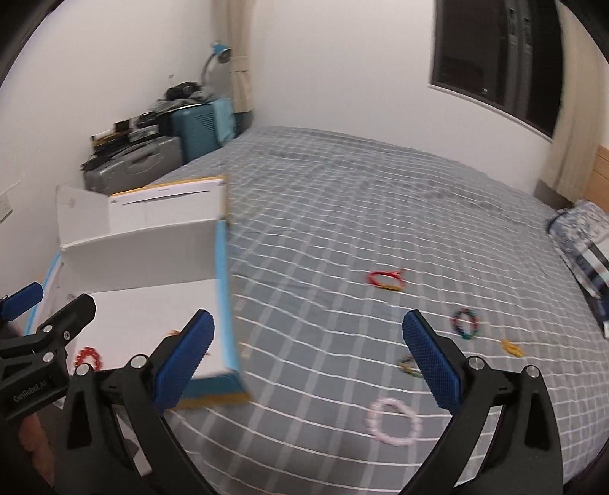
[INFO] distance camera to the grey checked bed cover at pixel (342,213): 63.3 cm.
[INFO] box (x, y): (144,255)
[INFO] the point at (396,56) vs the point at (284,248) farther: The point at (396,56).
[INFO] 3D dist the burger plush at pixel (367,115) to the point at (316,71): Burger plush not found.
